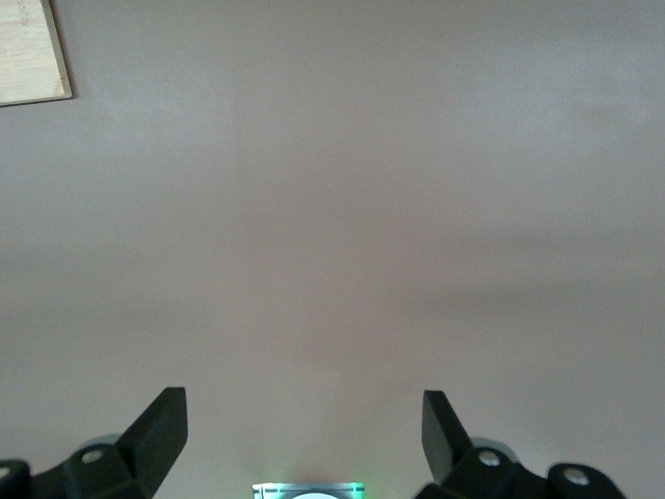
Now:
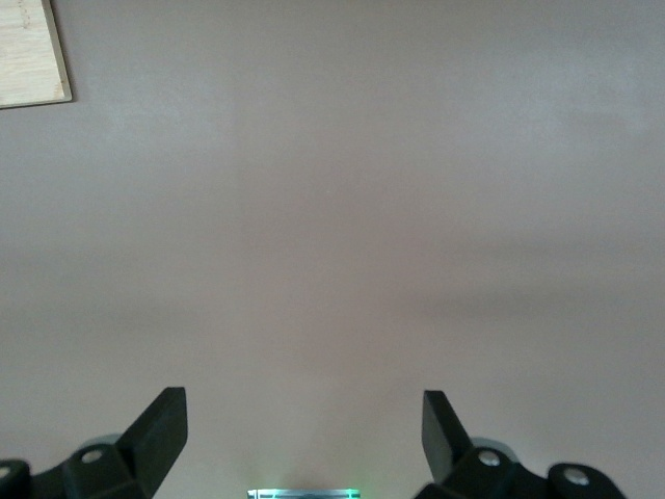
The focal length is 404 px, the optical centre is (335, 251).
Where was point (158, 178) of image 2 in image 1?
[159, 174]
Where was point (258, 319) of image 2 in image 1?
[261, 315]
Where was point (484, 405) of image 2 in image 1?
[488, 398]
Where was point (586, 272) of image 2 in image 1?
[589, 264]
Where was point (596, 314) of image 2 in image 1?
[599, 306]
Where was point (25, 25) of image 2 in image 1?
[23, 21]
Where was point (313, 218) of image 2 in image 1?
[315, 213]
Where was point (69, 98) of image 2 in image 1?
[68, 95]
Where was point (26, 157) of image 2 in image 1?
[27, 155]
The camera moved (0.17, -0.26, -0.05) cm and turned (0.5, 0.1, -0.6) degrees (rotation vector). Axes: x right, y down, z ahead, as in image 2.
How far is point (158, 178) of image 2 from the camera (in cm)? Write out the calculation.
In image 1: (159, 174)
Lens distortion: small
With the camera's turn undone = (159, 174) rotated by (-0.5, -0.1, 0.6) degrees = (159, 176)
Disparity in y = 176 - 178 = -2 px, too small to triangulate
Depth by eye ≈ 57.5 cm
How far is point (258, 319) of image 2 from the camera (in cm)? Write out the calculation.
In image 1: (261, 315)
Lens distortion: small
With the camera's turn undone = (261, 315) rotated by (-0.5, -0.1, 0.6) degrees = (259, 318)
Disparity in x = 259 - 258 = 1 px, too small to triangulate
Depth by eye ≈ 62.7 cm
